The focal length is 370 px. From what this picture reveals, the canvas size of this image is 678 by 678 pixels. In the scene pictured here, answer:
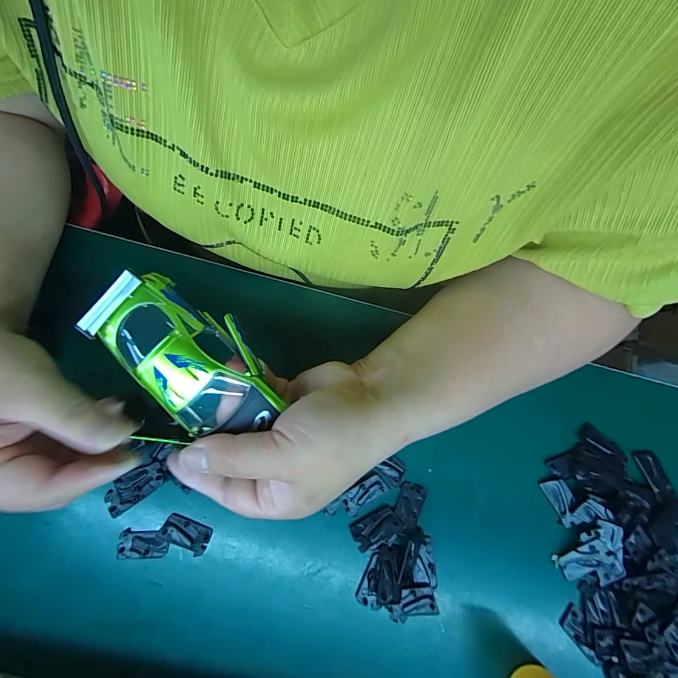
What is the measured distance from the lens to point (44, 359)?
19.9cm

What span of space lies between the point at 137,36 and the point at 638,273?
0.280m

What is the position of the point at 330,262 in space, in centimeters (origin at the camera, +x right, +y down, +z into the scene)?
(-0.6, -4.7, 22.3)

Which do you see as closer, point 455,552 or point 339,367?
point 339,367

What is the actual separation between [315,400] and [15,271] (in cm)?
21.5

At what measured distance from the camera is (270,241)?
0.718 ft

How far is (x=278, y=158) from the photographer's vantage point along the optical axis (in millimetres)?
183

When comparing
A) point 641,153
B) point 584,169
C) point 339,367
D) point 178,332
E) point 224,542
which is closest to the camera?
point 641,153

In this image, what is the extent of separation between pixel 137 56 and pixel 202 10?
3.6 cm

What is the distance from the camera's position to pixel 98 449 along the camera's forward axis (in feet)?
0.599

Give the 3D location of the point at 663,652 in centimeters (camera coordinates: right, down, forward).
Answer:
(20.9, 20.3, 26.7)

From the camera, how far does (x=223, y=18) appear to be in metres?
0.150

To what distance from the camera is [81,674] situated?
23.9 centimetres

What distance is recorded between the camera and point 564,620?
27.7 centimetres

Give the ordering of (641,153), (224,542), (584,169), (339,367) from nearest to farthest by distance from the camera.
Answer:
1. (641,153)
2. (584,169)
3. (339,367)
4. (224,542)

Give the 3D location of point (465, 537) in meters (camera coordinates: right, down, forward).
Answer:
(0.088, 0.141, 0.280)

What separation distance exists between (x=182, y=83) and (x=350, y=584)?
1.030ft

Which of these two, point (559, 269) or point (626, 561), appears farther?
point (626, 561)

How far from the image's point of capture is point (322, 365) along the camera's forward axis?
23.8 centimetres

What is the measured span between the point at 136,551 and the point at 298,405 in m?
0.167

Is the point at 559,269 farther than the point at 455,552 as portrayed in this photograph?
No

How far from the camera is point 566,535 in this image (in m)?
0.287

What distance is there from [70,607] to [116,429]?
15.8 cm
